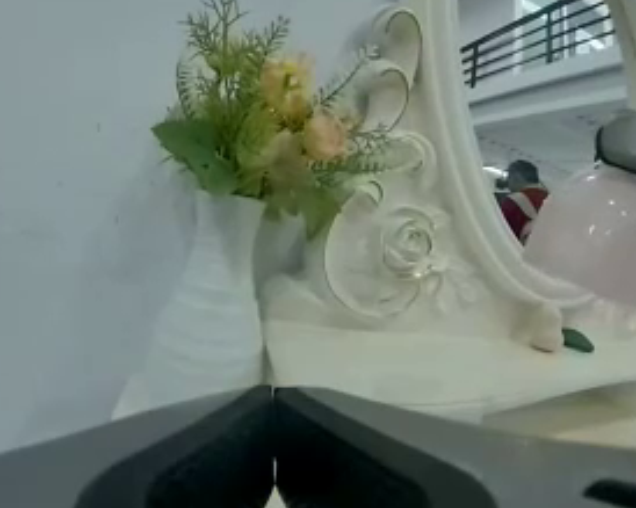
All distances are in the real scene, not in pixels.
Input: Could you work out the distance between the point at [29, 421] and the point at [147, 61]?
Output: Roughly 42 cm.
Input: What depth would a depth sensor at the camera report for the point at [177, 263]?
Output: Close to 32 cm.
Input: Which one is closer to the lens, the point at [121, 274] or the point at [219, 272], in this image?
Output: Should be the point at [219, 272].
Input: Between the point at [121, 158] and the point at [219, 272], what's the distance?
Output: I'd say 16 cm.
